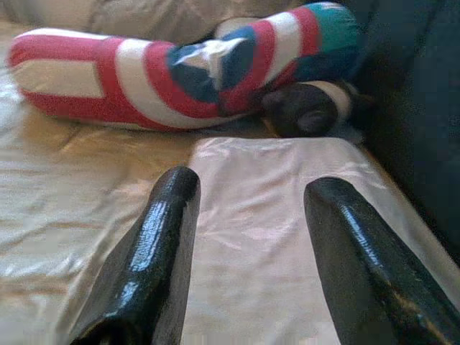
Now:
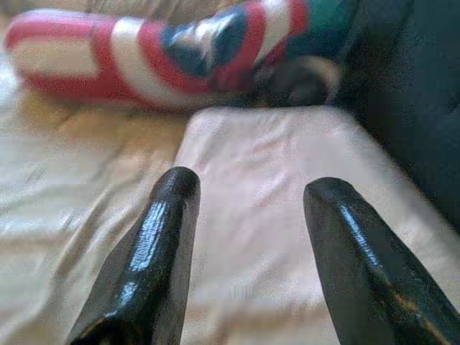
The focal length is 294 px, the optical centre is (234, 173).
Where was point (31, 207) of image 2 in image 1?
[33, 243]
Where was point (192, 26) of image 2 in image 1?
[200, 45]
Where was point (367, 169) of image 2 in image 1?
hidden
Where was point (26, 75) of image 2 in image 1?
[29, 93]
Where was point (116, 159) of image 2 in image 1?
[119, 187]
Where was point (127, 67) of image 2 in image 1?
[132, 89]
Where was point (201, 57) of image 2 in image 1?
[208, 79]
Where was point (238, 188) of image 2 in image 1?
[245, 237]
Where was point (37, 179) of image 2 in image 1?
[39, 210]
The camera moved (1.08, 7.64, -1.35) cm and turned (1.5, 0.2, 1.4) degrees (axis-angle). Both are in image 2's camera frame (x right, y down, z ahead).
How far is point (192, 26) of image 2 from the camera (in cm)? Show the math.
Match in image 1: (200, 45)
Lens distortion: small
Without the rotation = (200, 45) rotated by (-1.5, -0.2, -1.4) degrees = (196, 55)
Shift in y = 55 - 26 = 29 px
Pixels from centre = 55 - 173 = -118 px
Depth = (focal length · move down - pixels from centre · move ahead) / shift = (294 · 7.64 - (-118) · (-1.35)) / 29 = (2246.16 - 159.3) / 29 = 2086.86 / 29 = 72.0 cm
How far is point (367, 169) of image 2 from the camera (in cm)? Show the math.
Match in image 1: hidden, so can't triangulate
Estimated depth ≈ 42.9 cm
